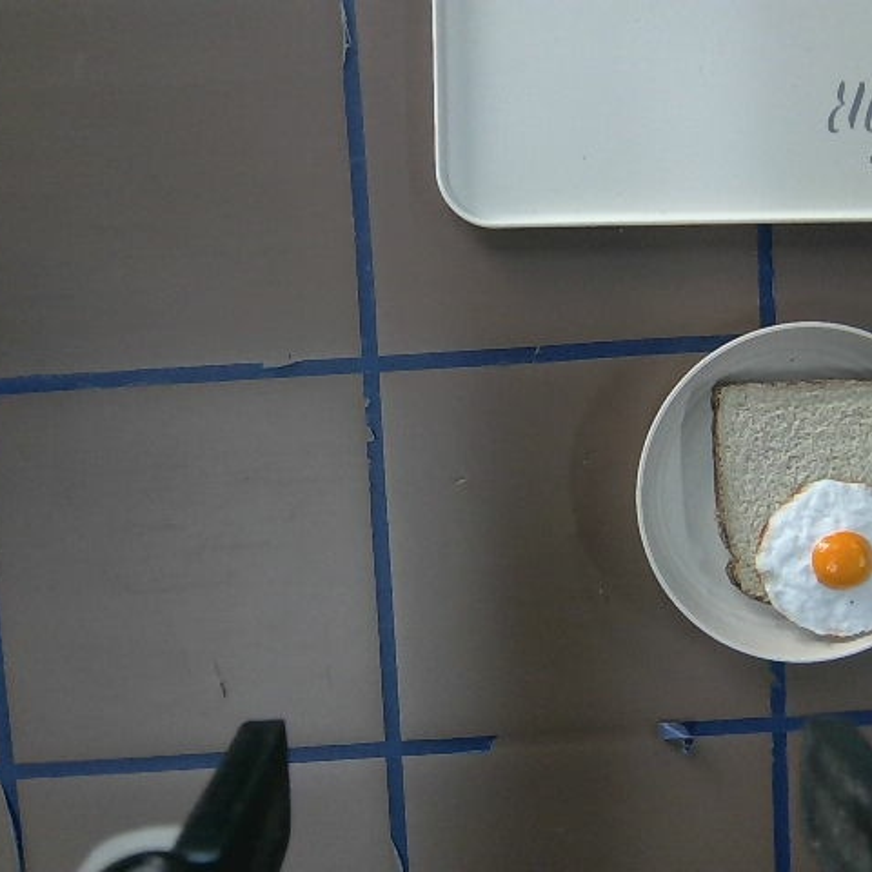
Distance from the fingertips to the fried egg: 38.2 cm.
